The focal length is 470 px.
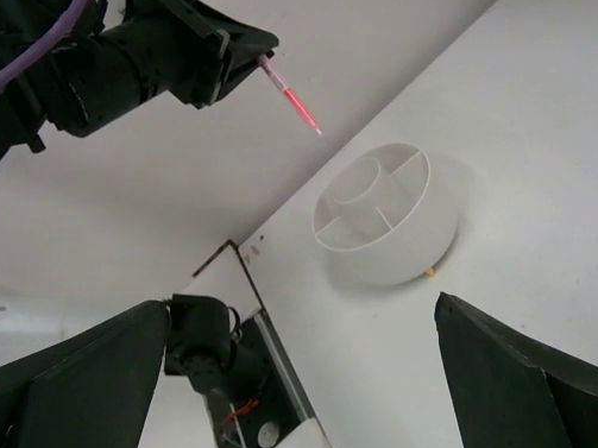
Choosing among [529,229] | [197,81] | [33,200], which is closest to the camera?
[197,81]

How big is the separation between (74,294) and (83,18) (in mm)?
574

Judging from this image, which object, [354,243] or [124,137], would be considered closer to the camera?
[354,243]

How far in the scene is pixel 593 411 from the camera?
0.203ft

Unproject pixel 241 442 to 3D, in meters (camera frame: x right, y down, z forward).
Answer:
(-0.065, 0.251, 0.528)

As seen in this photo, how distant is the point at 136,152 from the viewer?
708mm

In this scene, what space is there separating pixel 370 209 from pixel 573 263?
19.4cm

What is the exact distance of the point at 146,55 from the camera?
1.145ft

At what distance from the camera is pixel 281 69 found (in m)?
0.727

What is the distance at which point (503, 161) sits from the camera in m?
0.539

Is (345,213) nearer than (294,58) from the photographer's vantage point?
Yes

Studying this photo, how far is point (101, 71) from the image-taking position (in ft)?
1.057

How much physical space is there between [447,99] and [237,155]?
1.090 ft

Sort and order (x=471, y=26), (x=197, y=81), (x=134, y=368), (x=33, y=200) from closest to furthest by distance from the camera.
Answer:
(x=134, y=368) < (x=197, y=81) < (x=33, y=200) < (x=471, y=26)

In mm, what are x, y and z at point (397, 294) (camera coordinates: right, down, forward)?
(110, 78, 517)

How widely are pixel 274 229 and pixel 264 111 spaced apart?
0.188 metres

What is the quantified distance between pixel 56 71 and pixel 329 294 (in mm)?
388

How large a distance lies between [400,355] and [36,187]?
554mm

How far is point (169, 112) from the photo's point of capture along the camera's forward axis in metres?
0.700

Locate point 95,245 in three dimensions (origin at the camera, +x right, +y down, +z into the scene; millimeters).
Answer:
(-319, 34, 748)

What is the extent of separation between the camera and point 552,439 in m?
0.073

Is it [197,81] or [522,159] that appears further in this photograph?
[522,159]

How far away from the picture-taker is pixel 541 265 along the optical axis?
428 mm
